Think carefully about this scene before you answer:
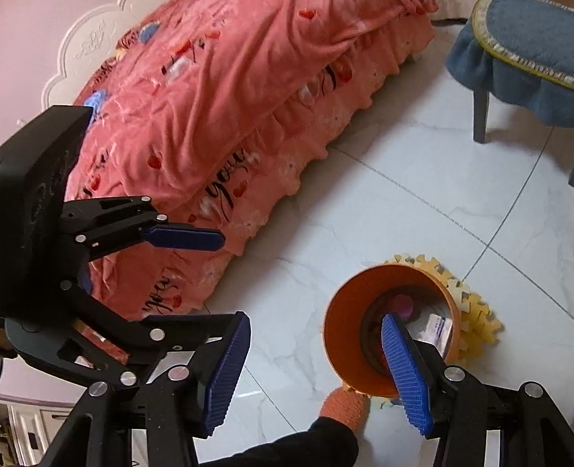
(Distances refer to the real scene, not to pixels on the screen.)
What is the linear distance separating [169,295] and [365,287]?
2.187ft

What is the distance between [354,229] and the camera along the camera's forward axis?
86.1 cm

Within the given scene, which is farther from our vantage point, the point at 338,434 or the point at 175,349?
the point at 338,434

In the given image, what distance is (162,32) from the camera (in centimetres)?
140.1

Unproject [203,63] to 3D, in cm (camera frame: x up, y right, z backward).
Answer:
(42.3, -21.6, -60.1)

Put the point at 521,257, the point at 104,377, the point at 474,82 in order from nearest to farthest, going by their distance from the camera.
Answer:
1. the point at 104,377
2. the point at 474,82
3. the point at 521,257

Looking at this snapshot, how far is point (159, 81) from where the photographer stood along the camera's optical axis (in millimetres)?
730

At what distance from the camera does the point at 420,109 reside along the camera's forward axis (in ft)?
2.905

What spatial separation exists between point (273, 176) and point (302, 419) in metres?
0.750

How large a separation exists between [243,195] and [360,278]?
0.488m

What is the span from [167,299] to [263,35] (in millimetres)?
849

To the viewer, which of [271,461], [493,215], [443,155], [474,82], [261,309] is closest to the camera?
[271,461]

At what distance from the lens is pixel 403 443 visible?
557 millimetres

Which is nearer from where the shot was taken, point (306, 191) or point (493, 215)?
point (493, 215)

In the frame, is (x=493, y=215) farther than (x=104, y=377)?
Yes

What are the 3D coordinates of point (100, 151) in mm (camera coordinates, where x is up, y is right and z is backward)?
(295, -662, -825)

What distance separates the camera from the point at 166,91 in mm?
656

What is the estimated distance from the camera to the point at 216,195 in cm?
78.5

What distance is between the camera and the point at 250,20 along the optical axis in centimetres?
59.9

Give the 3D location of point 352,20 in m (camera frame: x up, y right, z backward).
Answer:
(0.609, 0.169, -0.631)

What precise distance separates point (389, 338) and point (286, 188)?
2.783 ft

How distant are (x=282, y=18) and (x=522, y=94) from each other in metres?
0.621

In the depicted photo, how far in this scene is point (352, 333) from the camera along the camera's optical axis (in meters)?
0.583
